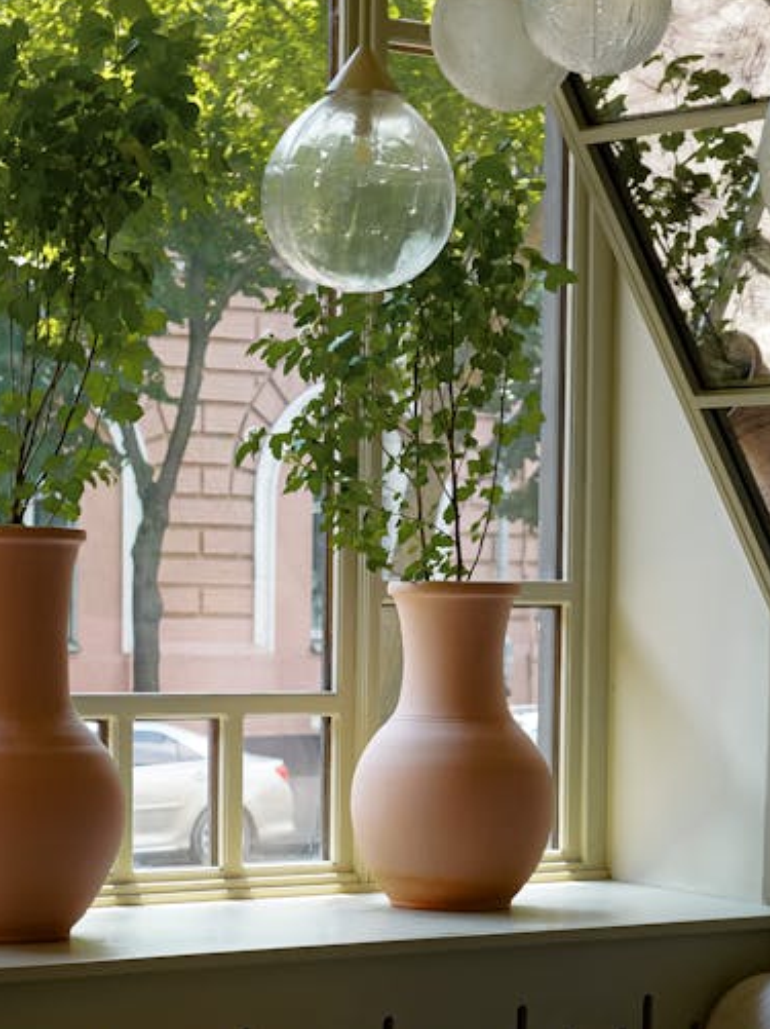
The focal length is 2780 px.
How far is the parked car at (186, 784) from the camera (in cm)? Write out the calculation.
Edge pixels: (132, 796), (294, 796)
True span ≈ 28.1 cm
Apparent span = 294 - 132 = 162 px
Depth = focal length * true span / apparent span = 2780 * 28.1 / 162 = 482.2 cm
